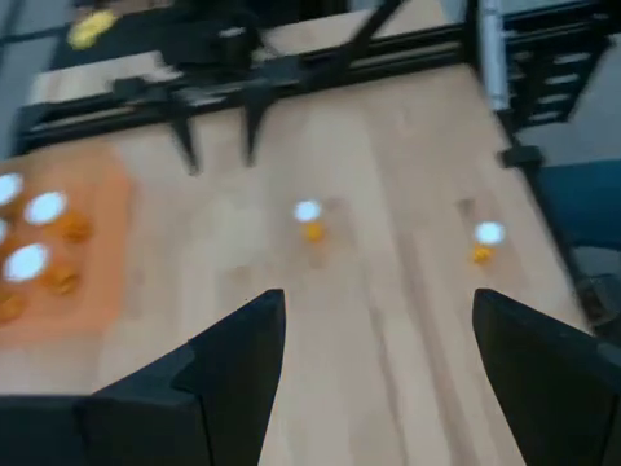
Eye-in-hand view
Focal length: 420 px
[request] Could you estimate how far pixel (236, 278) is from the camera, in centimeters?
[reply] That's 53.7 cm.
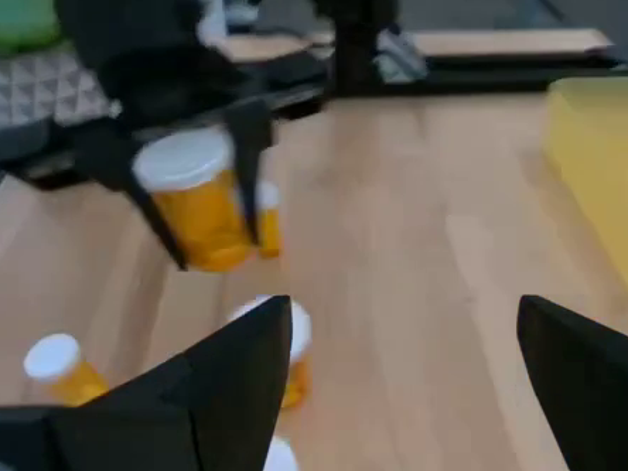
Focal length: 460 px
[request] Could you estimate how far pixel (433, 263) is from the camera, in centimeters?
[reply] That's 36.5 cm.
